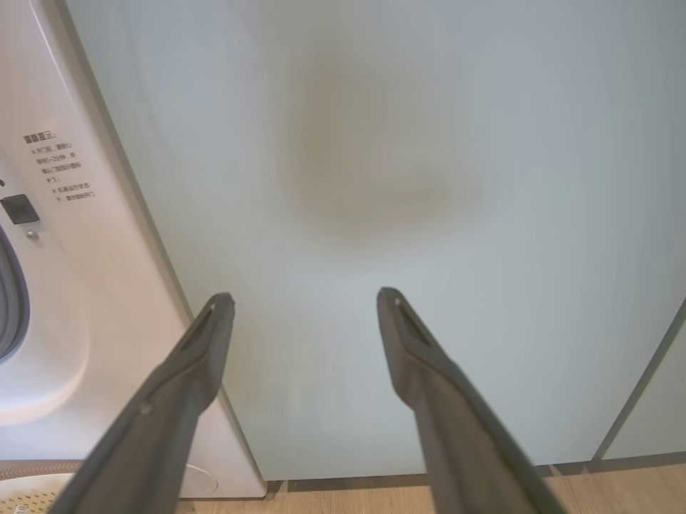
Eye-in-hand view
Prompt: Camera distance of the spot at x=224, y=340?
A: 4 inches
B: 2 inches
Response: A

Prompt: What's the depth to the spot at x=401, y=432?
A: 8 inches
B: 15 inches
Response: B

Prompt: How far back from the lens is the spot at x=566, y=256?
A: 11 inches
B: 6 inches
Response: A

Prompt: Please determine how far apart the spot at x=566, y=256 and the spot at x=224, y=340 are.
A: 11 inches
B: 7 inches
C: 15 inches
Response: A

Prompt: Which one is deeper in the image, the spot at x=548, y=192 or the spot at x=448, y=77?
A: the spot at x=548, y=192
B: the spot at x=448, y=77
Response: A

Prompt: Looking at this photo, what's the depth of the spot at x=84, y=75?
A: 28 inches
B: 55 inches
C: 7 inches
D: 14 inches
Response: C

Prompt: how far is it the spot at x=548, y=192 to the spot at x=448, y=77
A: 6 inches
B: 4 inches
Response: B

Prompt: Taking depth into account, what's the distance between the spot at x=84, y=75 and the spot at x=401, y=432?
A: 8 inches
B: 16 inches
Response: B

